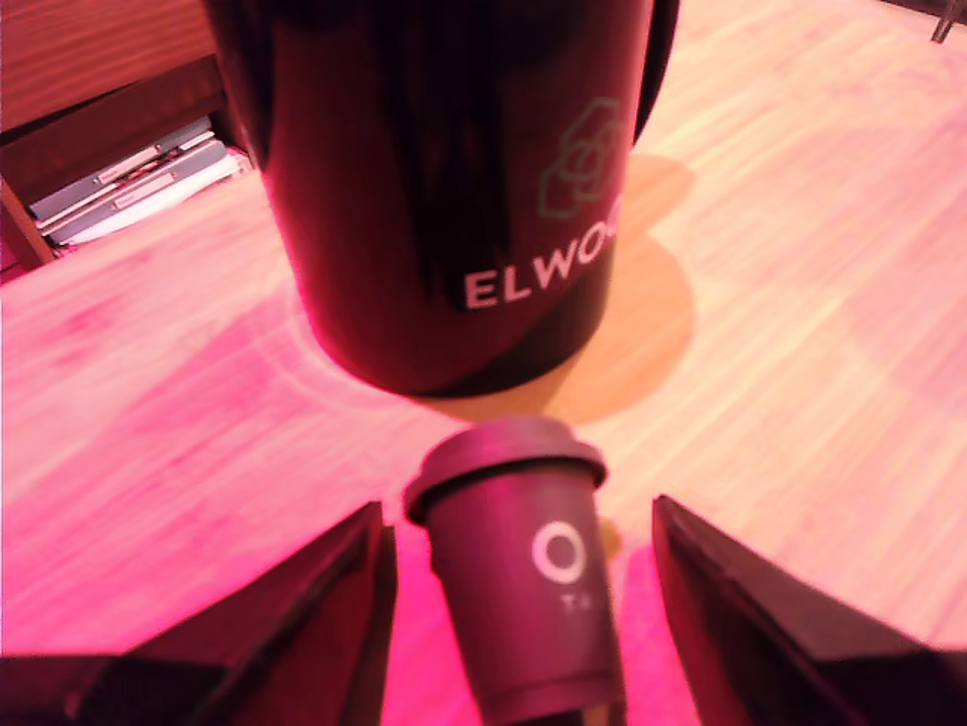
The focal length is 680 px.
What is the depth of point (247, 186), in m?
0.21
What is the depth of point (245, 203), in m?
0.21
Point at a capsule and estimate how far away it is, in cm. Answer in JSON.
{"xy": [522, 583], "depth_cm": 9.8}
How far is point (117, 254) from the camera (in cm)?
19.6
